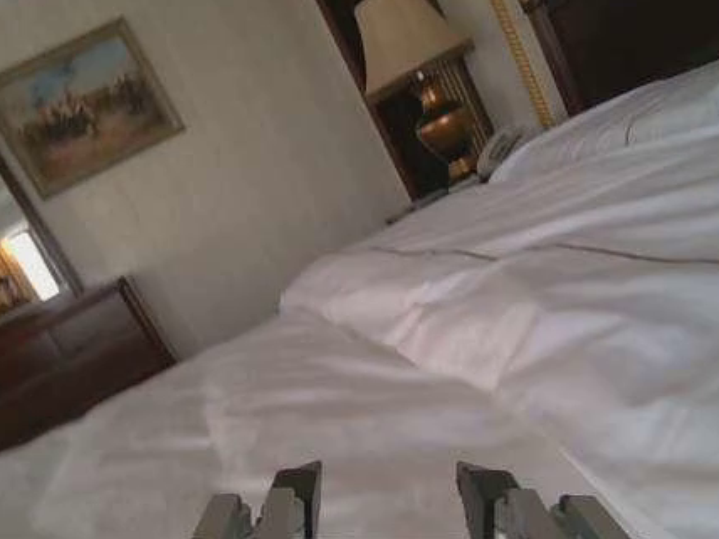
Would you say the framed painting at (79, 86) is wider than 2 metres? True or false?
false
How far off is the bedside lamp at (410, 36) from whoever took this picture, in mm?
~2279 millimetres
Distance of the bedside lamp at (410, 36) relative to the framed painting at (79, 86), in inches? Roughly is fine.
~74 inches
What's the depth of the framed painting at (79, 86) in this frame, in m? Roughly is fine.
~3.29 metres
